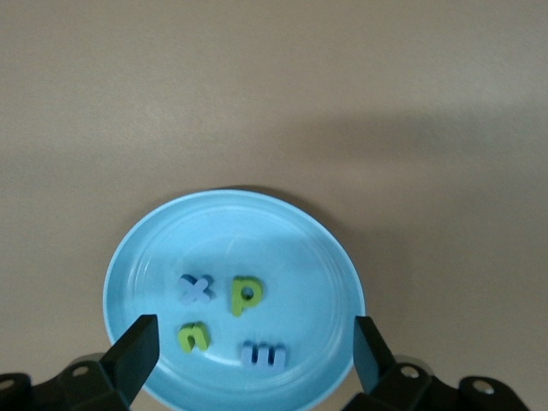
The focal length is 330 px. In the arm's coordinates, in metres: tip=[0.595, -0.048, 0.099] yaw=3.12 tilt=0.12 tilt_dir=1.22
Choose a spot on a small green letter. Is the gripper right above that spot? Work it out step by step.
Small green letter: at (246, 288)
Going straight down, the gripper lands at: (268, 262)
Gap right in the image ≈ -0.019 m
Gap up in the image ≈ -0.022 m
Image right, in the arm's axes = (cos(yaw), sin(yaw)) = (cos(3.12), sin(3.12)) = (-1.000, 0.022)
Image up, in the arm's axes = (-sin(yaw), cos(yaw)) = (-0.022, -1.000)
Move = gap right × image right + gap up × image up = -0.019 × (-1.000, 0.022) + (-0.022) × (-0.022, -1.000) = (0.019, 0.022) m
Goal = tip + move = (0.595, -0.048) + (0.019, 0.022) = (0.614, -0.026) m
Length of the move = √(0.019² + 0.022²) = 0.029 m
Lined up (within 0.02 m)? 0.029 ≥ 0.02, so no
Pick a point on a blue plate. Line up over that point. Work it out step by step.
Blue plate: at (217, 235)
Going straight down, the gripper lands at: (268, 262)
Gap right in the image ≈ -0.039 m
Gap up in the image ≈ 0.022 m
Image right, in the arm's axes = (cos(yaw), sin(yaw)) = (cos(3.12), sin(3.12)) = (-1.000, 0.022)
Image up, in the arm's axes = (-sin(yaw), cos(yaw)) = (-0.022, -1.000)
Move = gap right × image right + gap up × image up = -0.039 × (-1.000, 0.022) + 0.022 × (-0.022, -1.000) = (0.039, -0.023) m
Goal = tip + move = (0.595, -0.048) + (0.039, -0.023) = (0.634, -0.071) m
Length of the move = √(0.039² + (-0.023)²) = 0.045 m
Lined up to begin with (within 0.02 m)? 0.045 ≥ 0.02, so no
